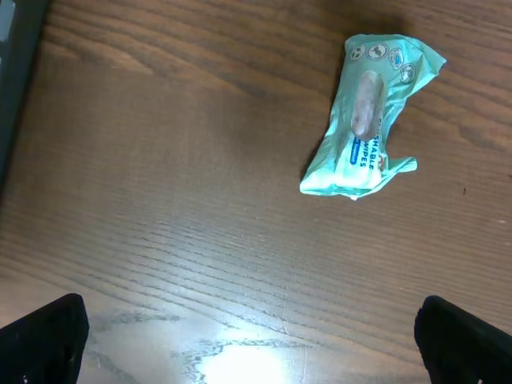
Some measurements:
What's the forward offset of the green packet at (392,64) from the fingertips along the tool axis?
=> 0.166 meters
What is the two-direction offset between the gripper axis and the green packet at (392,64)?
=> Right by 0.093 meters, up by 0.049 meters
